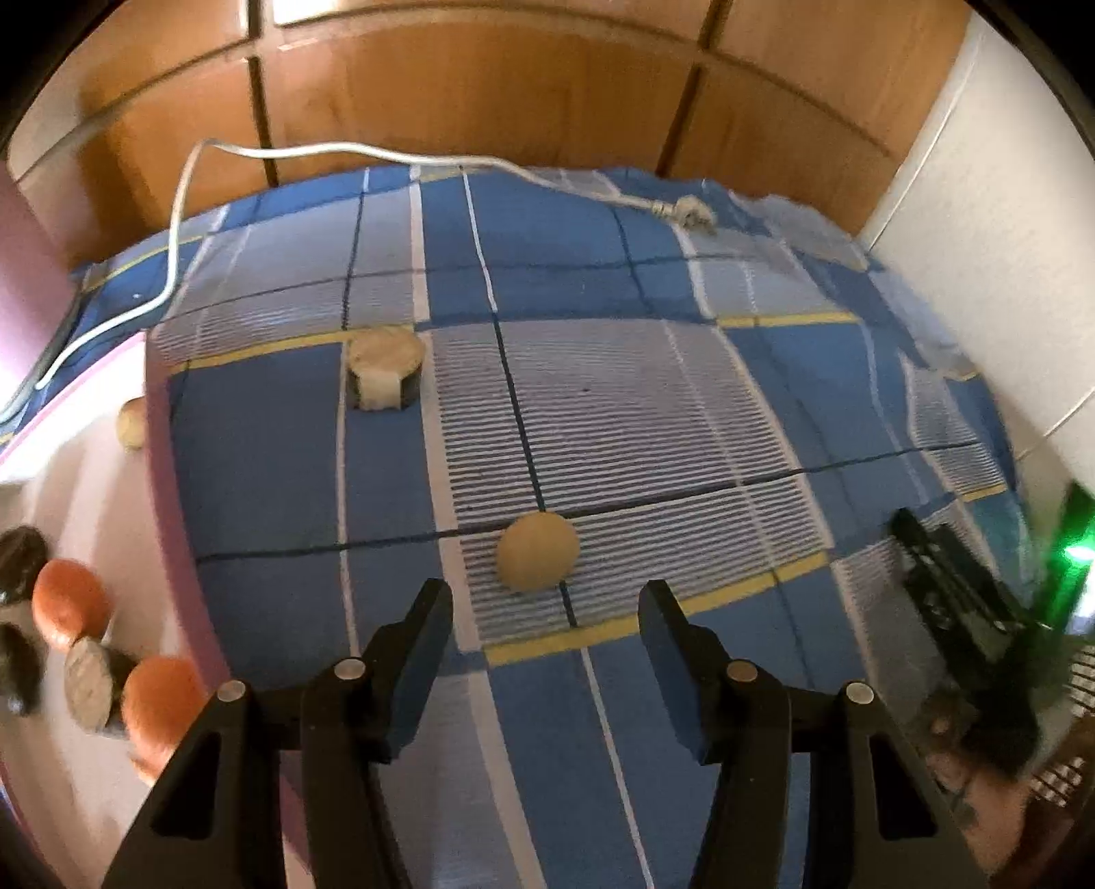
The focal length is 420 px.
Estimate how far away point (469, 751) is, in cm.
11.4
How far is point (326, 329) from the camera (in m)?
0.184
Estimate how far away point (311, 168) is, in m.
0.252
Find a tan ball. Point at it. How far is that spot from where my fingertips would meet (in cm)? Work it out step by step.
Where the fingertips would meet: pixel (544, 585), depth ≈ 13.1 cm
Tan ball: pixel (538, 548), depth ≈ 13.3 cm
Forward = object depth - fingertip depth = 13.3 - 13.1 = 0.2 cm
Right of the fingertips ≈ -0.2 cm
Down from the fingertips ≈ -1.2 cm
Total distance = √(forward² + right² + down²) = √(0.2² + (-0.2)² + (-1.2)²) = 1.2 cm
